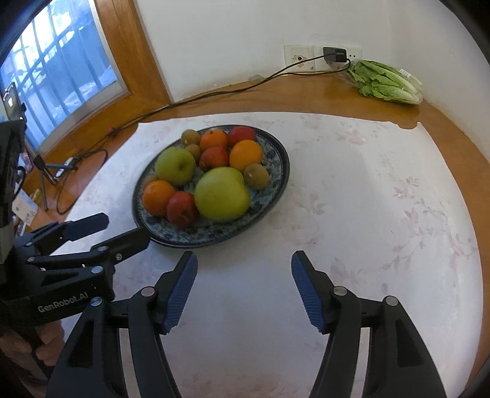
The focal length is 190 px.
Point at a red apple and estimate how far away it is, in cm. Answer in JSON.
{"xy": [182, 212], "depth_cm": 14.8}
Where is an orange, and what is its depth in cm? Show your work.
Location: (245, 154)
Edges: (229, 163), (260, 146)
Apparent span = √((260 - 229)² + (163 - 146)²) = 35 px
Physical span ≈ 3.4 cm
Depth = focal length × physical span / apparent span = 190 × 3.4 / 35 = 18.5 cm
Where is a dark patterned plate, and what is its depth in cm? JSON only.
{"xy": [205, 232], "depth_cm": 15.7}
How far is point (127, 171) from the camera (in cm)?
25.9
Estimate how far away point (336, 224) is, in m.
0.148
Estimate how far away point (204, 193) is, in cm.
14.0
